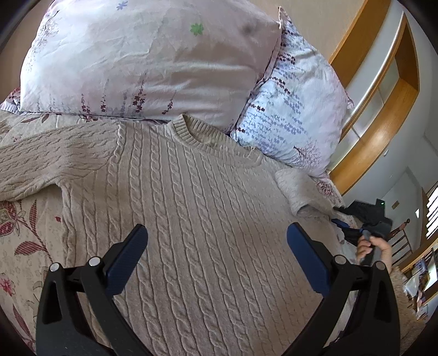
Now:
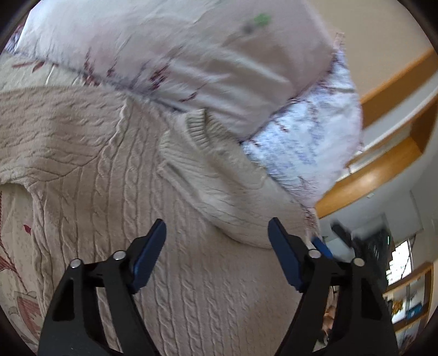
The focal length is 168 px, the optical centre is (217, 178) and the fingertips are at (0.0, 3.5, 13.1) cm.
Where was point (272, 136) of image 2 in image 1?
[253, 118]
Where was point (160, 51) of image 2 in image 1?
[132, 82]
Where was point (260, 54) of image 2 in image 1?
[208, 54]
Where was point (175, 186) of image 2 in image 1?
[172, 174]
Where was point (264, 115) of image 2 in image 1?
[237, 102]
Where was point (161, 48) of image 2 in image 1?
[132, 79]
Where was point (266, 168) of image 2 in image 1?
[259, 149]
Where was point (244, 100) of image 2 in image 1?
[212, 96]
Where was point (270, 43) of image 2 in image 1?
[212, 42]
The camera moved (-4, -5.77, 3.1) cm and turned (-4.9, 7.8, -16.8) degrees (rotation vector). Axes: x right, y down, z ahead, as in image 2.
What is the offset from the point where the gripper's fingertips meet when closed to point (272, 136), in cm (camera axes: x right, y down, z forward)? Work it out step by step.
In image 1: (253, 118)
Lens distortion: small
Corrected for the turn = (253, 118) rotated by (4.9, -7.8, 16.8) degrees = (249, 113)
Parallax in x = 249 - 272 = -23 px
Pixels from centre = 249 - 217 = 32 px
Depth = (focal length * move right - pixels from centre * move ahead) / parallax = (168 * (-4) - 32 * 3.1) / (-23) = (-672 - 99.2) / (-23) = -771.2 / (-23) = 33.5 cm
Right of the camera ~ 11.6 cm
Down from the camera ~ -8.9 cm
Offset = (right, down, depth) - fingertips = (11.6, -8.9, 33.5) - (0.0, 3.5, 13.1) = (11.6, -12.4, 20.4) cm
Would the fingertips close on that exact spot? no
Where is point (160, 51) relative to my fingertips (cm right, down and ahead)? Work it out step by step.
In image 1: (132, 82)
Lens distortion: too large to triangulate
Depth ~ 14.2 cm
Right of the camera ~ -6.5 cm
Down from the camera ~ -14.4 cm
Offset = (right, down, depth) - fingertips = (-6.5, -14.4, 14.2) - (0.0, 3.5, 13.1) = (-6.5, -17.9, 1.1) cm
Would the fingertips close on that exact spot? no
